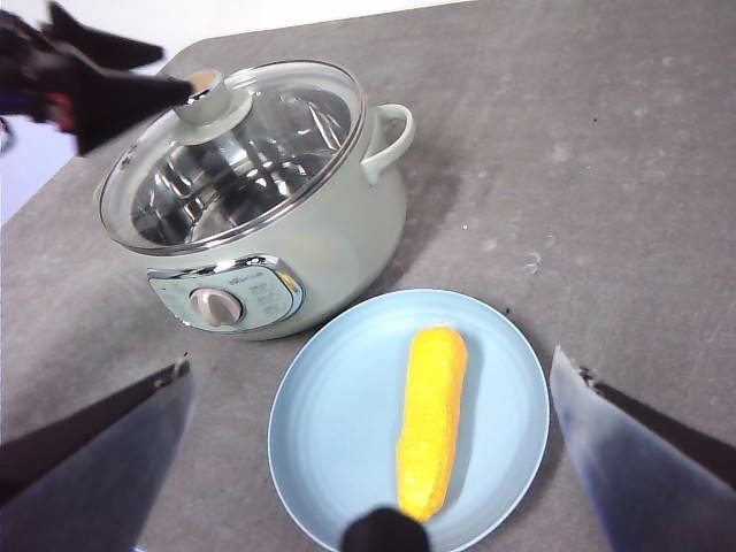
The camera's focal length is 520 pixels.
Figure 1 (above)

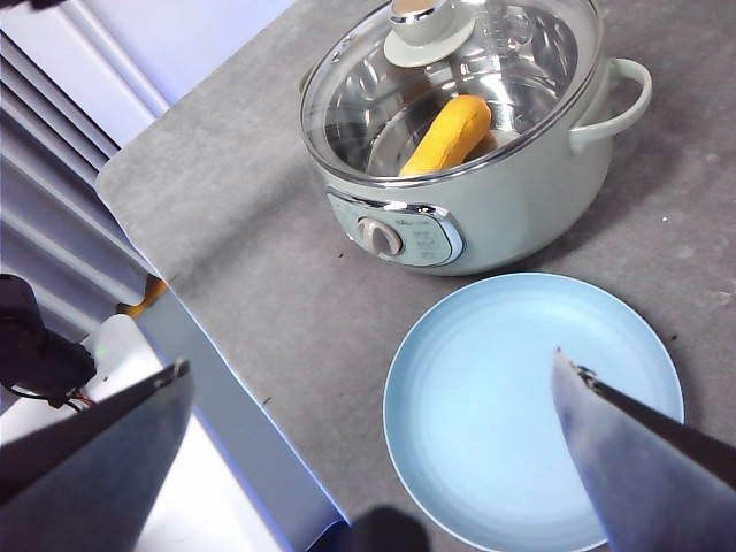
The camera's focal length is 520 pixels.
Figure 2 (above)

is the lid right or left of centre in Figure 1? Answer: left
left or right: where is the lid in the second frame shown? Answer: right
